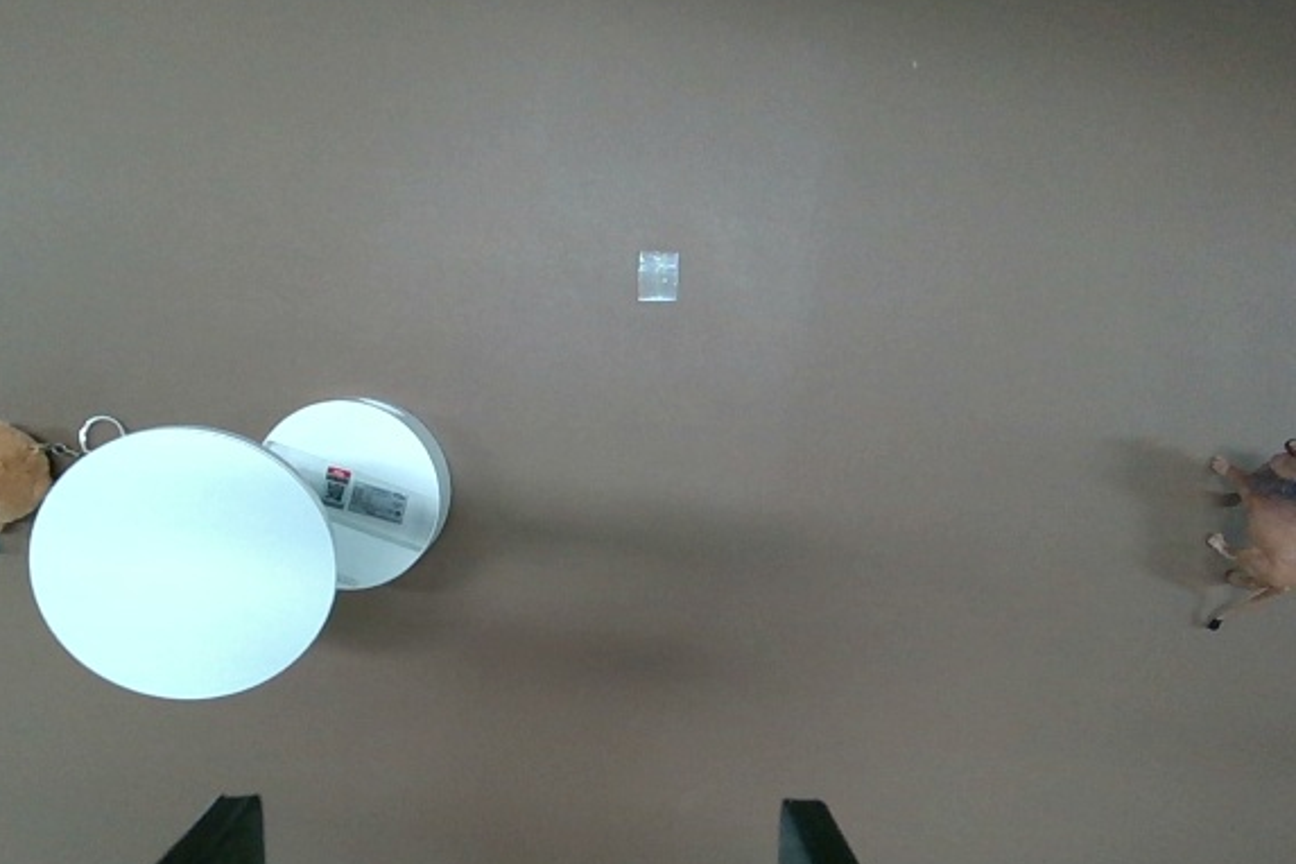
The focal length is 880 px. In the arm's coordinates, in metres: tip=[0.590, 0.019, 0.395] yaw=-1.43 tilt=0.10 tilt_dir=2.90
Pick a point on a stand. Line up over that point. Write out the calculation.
Stand: pixel (179, 559)
Spot straight below the gripper: (586, 472)
Error right in the picture ≈ -0.158 m
Error up in the picture ≈ 0.002 m
Picture right, in the arm's axes = (cos(yaw), sin(yaw)) = (cos(-1.43), sin(-1.43)) = (0.140, -0.990)
Picture up, in the arm's axes = (-sin(yaw), cos(yaw)) = (0.990, 0.140)
Move = error right · picture right + error up · picture up = -0.158 · (0.140, -0.990) + 0.002 · (0.990, 0.140) = (-0.020, 0.157) m
New position = tip + move = (0.590, 0.019) + (-0.020, 0.157) = (0.570, 0.176) m
Length of the move = √((-0.020)² + 0.157²) = 0.158 m
Already lined up (within 0.02 m)? 0.158 ≥ 0.02, so no
